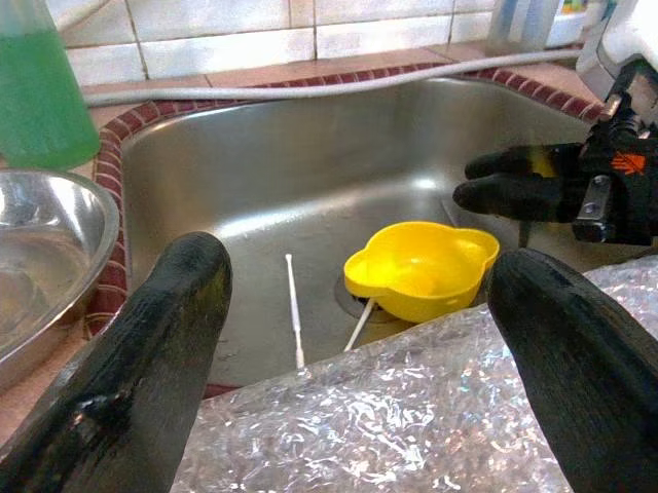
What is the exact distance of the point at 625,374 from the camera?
0.061 meters

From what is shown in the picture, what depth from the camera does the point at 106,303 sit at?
0.604 ft

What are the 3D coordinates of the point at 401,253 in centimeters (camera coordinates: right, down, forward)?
(7.1, 0.5, 40.4)

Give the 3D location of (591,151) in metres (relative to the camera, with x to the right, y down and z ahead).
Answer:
(0.144, -0.053, 0.224)

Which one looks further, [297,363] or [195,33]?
[195,33]

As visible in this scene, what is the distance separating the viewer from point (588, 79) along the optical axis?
0.242m

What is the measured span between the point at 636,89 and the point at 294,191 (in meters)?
0.326

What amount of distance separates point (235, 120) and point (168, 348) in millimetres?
368

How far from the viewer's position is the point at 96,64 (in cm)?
40.6

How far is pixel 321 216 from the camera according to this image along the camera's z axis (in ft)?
1.577

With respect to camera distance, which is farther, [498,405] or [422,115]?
[422,115]

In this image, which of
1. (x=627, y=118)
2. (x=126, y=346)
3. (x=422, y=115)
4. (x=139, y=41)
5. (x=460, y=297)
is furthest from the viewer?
(x=422, y=115)

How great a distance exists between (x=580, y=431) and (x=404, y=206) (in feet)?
1.465

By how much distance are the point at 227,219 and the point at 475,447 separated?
0.370 metres

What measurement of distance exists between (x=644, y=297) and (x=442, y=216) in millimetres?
346

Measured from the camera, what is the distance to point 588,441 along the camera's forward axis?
0.068m

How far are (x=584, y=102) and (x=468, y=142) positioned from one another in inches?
5.04

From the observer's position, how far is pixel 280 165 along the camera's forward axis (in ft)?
1.459

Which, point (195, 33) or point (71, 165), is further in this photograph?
point (195, 33)

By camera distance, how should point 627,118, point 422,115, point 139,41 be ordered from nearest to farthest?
point 627,118 → point 139,41 → point 422,115

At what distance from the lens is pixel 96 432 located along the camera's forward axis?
0.176ft

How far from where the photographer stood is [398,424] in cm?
12.4

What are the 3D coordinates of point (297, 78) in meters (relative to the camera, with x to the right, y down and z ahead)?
(-0.033, -0.182, 0.441)
